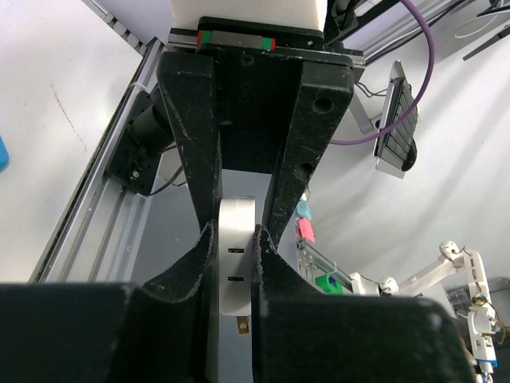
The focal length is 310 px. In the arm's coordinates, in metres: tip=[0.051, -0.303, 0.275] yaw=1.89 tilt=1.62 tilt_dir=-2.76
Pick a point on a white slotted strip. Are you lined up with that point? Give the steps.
White slotted strip: at (237, 228)
Spot straight below the gripper: (16, 345)
Error right in the image ≈ -0.011 m (measured parallel to the ground, though from here the point appears right of the landing spot)
Error up in the image ≈ -0.009 m (measured parallel to the ground, though from here the point appears above the landing spot)
Image right, in the arm's axes = (cos(yaw), sin(yaw)) = (cos(1.89), sin(1.89)) = (-0.314, 0.949)
Image up, in the arm's axes = (-sin(yaw), cos(yaw)) = (-0.949, -0.314)
Move = error right * image right + error up * image up = -0.011 * (-0.314, 0.949) + (-0.009) * (-0.949, -0.314) = (0.012, -0.008) m
Goal = tip + move = (0.051, -0.303) + (0.012, -0.008) = (0.063, -0.311) m
Distance to move = sqrt(0.012^2 + (-0.008)^2) = 0.014 m
Lined up (within 0.02 m)? 0.014 < 0.02, so yes
